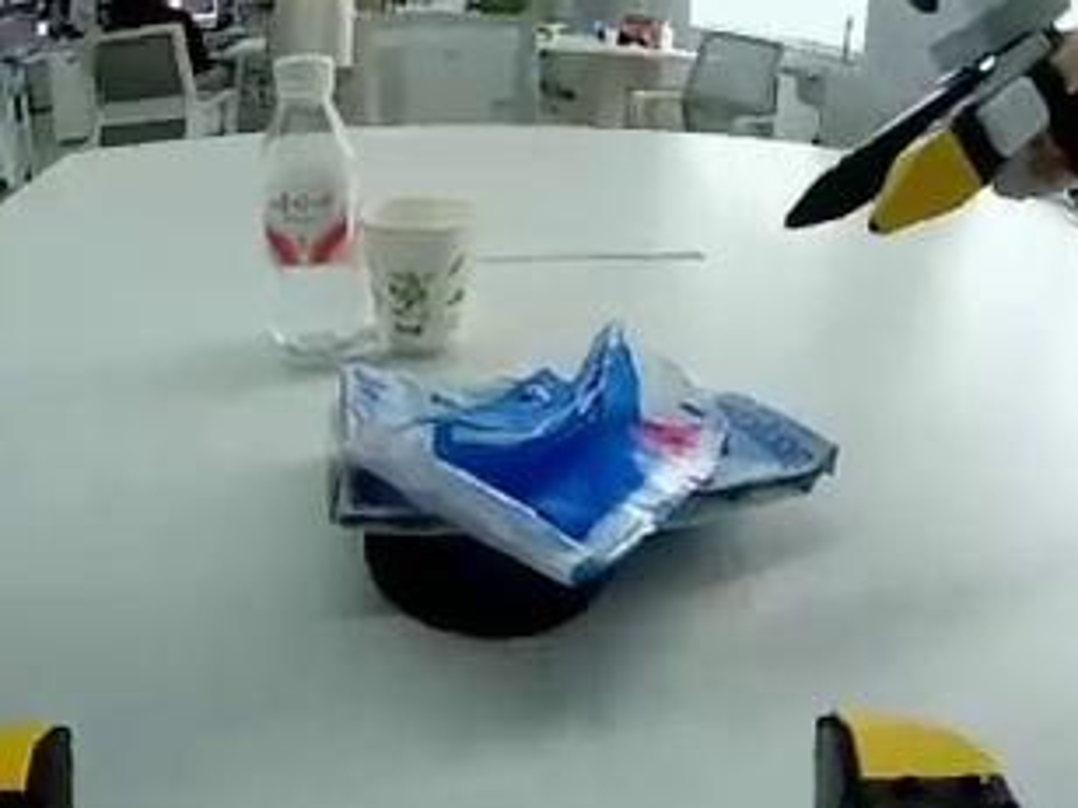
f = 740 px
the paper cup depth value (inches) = 15.7
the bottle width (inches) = 2.0
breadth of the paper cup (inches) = 2.2
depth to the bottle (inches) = 16.3
